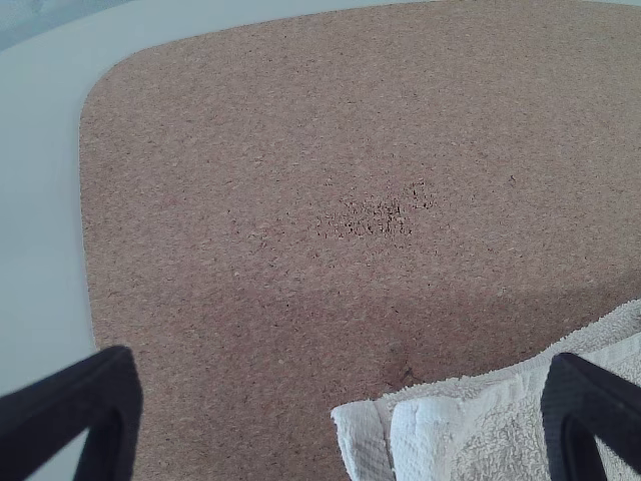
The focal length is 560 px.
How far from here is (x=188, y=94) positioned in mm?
243

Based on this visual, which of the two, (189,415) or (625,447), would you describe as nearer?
(625,447)

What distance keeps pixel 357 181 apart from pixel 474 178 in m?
0.052

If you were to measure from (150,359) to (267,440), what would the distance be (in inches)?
2.22

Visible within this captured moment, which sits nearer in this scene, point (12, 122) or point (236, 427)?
point (236, 427)

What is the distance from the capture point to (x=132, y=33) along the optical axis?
258 mm

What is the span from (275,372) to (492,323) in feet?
0.291

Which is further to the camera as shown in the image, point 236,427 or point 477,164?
point 477,164

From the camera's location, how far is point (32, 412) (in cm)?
5.6

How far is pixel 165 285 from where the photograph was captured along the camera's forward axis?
21.4 cm

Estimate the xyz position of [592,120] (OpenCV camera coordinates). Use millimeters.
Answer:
(129, -68, 255)

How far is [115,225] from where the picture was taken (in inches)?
8.69

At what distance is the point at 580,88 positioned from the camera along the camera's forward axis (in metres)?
0.262

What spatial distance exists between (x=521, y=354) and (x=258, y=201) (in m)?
0.126

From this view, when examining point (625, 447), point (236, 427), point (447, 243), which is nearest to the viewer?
point (625, 447)

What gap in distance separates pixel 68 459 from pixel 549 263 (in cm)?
22.4

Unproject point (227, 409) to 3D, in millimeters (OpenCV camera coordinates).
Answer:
(-45, 61, 200)

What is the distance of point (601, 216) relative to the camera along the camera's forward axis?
0.237 meters

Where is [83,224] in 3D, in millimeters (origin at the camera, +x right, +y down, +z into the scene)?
(-116, -11, 220)

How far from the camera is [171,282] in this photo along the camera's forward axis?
0.704ft

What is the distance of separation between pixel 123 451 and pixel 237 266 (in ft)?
0.464

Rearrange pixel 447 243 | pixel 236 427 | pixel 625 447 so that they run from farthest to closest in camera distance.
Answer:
pixel 447 243 > pixel 236 427 > pixel 625 447

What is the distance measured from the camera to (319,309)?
0.215 m
